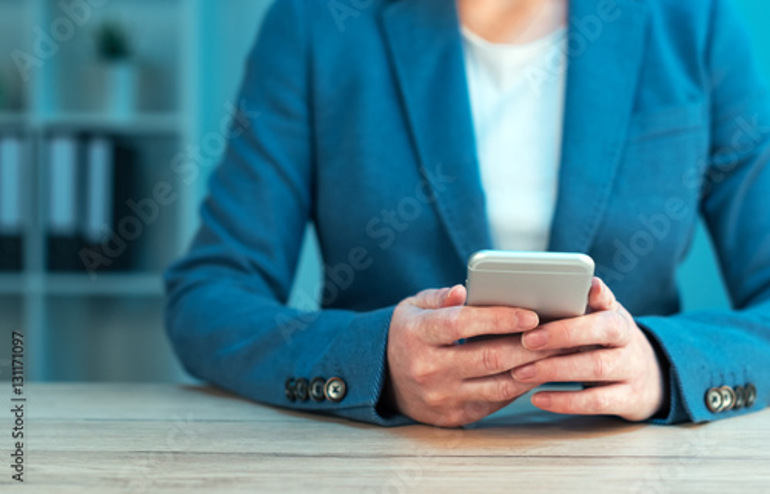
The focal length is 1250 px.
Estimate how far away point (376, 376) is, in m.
0.742
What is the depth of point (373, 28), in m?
0.955
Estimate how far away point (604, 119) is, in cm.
90.7
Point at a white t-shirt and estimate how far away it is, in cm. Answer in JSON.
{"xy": [518, 133], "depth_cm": 94.4}
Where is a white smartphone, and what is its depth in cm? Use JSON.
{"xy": [532, 282], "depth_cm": 66.0}
